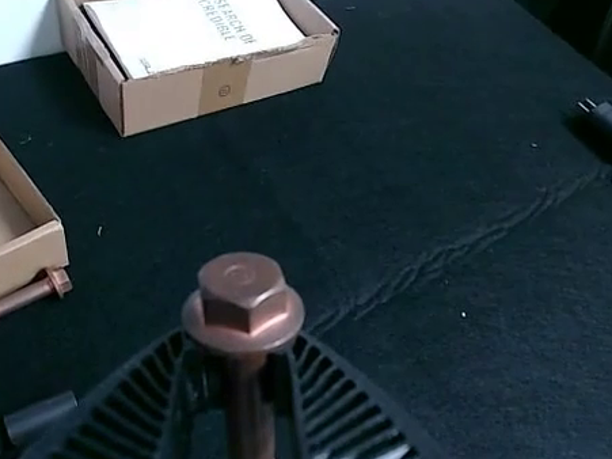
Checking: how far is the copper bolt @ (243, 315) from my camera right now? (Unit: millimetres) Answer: about 107 mm
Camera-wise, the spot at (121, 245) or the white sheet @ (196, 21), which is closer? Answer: the spot at (121, 245)
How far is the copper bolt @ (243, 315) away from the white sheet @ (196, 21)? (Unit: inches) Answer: about 13.4 in
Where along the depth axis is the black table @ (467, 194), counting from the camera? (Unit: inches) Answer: about 17.2 in
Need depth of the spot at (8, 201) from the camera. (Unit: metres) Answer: about 0.338 m
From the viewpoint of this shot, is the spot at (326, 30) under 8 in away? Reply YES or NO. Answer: NO
